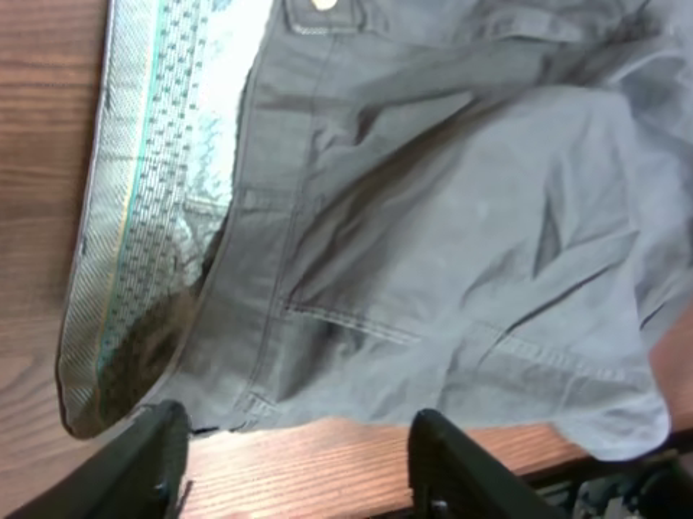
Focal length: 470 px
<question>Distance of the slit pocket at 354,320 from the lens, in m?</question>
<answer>Approx. 0.261 m</answer>
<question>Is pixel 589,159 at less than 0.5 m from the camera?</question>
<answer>Yes</answer>
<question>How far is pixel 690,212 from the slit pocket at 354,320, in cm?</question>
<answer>Approx. 30.4 cm</answer>
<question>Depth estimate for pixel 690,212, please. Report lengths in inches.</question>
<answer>Approx. 15.4 in</answer>
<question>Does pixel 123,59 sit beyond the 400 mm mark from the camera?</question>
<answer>No</answer>
